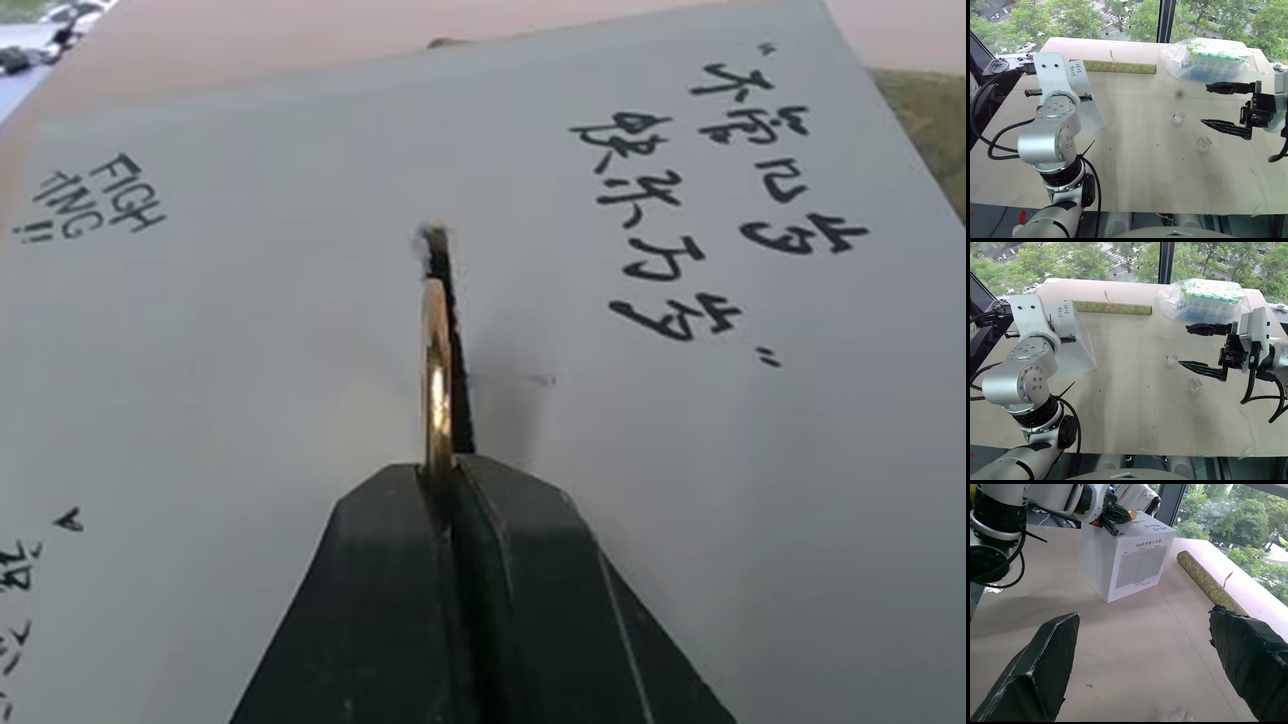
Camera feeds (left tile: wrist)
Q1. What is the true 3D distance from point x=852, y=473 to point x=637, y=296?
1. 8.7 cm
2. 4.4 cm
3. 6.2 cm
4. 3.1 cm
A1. 4.

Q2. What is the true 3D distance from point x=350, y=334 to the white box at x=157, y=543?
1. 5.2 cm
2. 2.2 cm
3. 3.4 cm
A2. 3.

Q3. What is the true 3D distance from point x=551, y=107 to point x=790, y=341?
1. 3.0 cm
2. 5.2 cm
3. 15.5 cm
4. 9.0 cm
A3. 2.

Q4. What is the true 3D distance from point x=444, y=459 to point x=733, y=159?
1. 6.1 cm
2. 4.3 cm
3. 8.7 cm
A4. 1.

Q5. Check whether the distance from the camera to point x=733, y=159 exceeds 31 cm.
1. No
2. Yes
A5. 1.

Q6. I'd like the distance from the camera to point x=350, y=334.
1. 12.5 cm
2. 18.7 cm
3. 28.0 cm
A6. 1.

